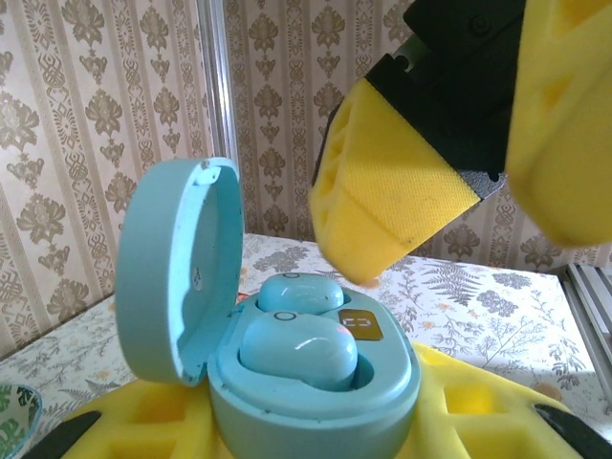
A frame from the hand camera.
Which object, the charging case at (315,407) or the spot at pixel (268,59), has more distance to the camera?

spot at pixel (268,59)

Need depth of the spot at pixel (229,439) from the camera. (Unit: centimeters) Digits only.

5.8

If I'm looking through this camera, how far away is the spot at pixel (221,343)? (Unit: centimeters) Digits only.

6.8

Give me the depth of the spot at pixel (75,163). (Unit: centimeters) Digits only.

57.0

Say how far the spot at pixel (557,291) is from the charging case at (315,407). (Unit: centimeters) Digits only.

68.1

